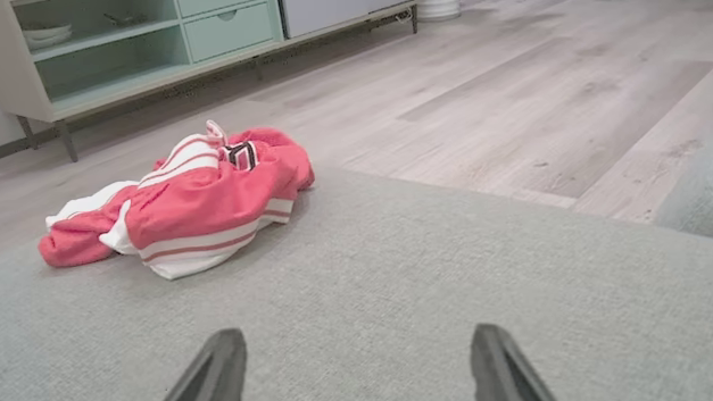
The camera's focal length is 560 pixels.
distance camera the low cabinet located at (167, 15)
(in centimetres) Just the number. 210.1
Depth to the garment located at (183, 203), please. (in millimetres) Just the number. 359
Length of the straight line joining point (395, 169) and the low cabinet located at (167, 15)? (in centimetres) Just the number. 113.3
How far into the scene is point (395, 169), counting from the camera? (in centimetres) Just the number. 149.2
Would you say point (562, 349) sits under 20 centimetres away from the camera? No
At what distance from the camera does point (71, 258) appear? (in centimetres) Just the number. 40.7
